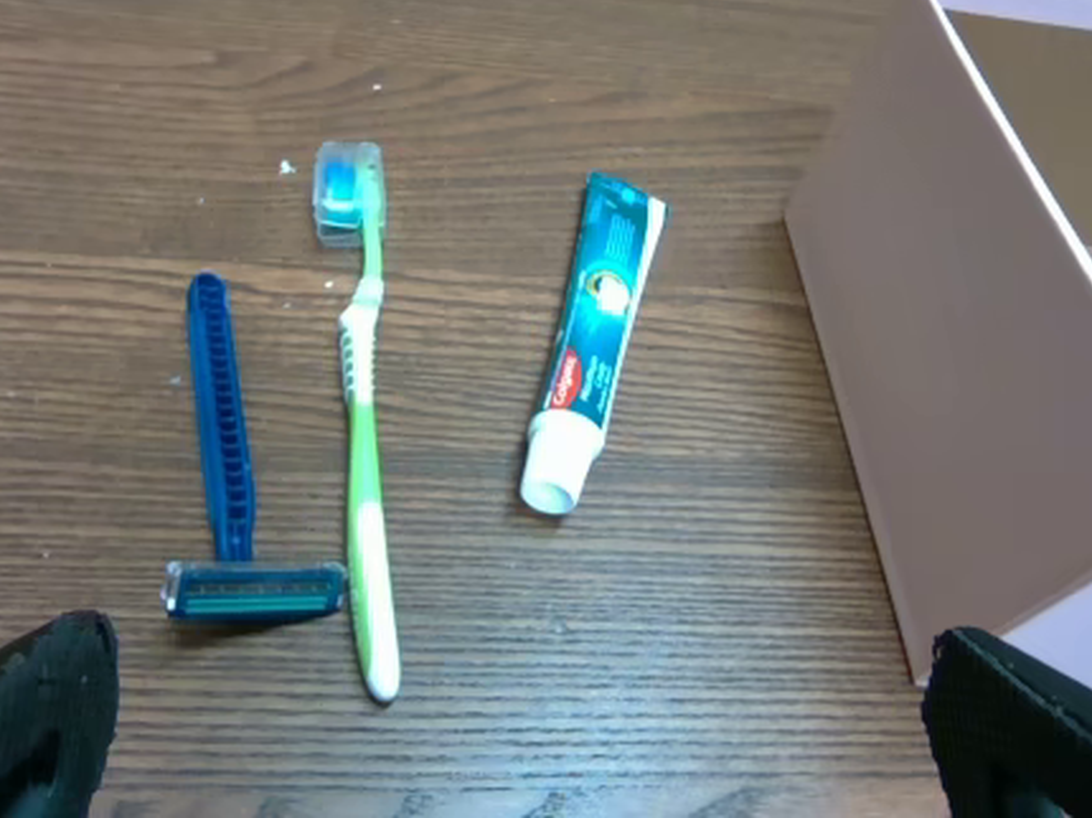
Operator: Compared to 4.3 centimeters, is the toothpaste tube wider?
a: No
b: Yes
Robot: a: No
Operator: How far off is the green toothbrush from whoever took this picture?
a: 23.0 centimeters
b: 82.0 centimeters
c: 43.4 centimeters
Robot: a: 23.0 centimeters
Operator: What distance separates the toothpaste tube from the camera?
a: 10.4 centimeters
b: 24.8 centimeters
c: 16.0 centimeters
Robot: b: 24.8 centimeters
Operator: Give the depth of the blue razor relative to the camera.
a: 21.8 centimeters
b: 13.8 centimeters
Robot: a: 21.8 centimeters
